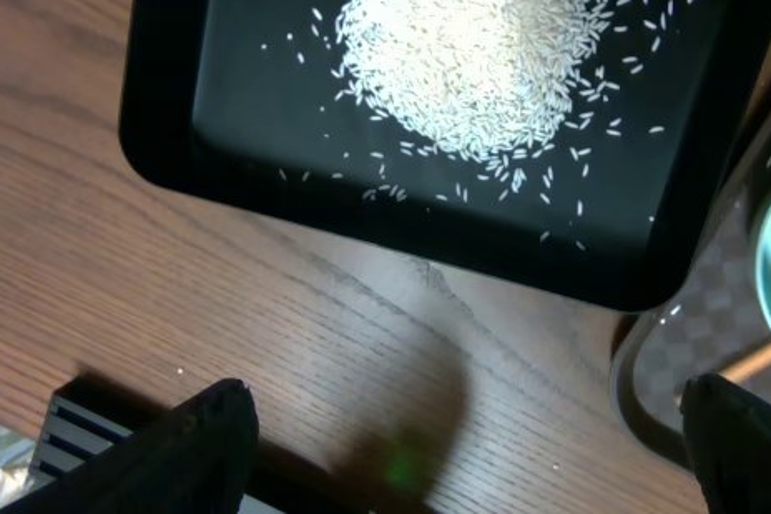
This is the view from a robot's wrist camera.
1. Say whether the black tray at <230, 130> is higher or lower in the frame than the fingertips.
higher
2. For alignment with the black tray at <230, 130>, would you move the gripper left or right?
left
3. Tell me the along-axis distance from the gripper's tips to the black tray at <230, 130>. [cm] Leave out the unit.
20.5
